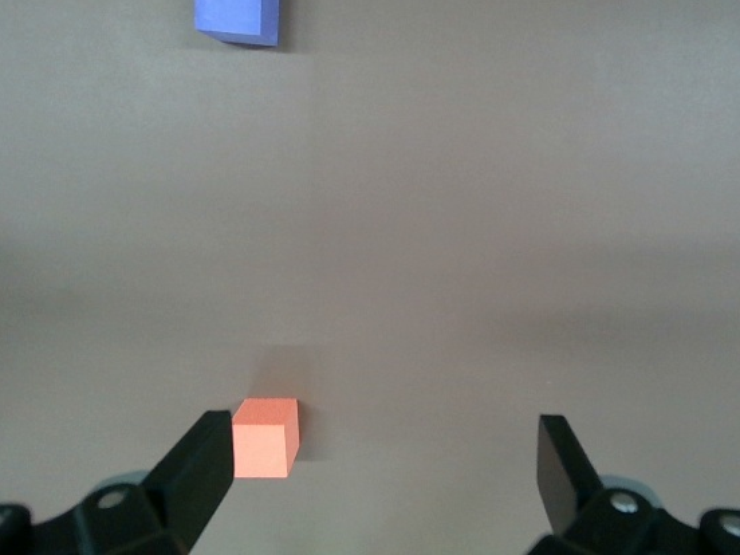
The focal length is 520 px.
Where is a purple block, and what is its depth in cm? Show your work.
Pixel: (235, 2)
Endpoints: (195, 0), (279, 6)
Size in pixels = √((279 − 195)² + (6 − 0)²) = 84 px
True size ≈ 7.6 cm
Depth = focal length × true size ÷ size in pixels = 520 × 7.6 ÷ 84 = 47.0 cm
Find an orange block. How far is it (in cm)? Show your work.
Pixel: (267, 439)
Endpoints: (266, 398), (266, 477)
Size in pixels = 477 − 398 = 79 px
True size ≈ 8.4 cm
Depth = focal length × true size ÷ size in pixels = 520 × 8.4 ÷ 79 = 55.3 cm
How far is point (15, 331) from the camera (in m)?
0.576
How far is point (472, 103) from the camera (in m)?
0.540
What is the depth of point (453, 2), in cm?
52.1
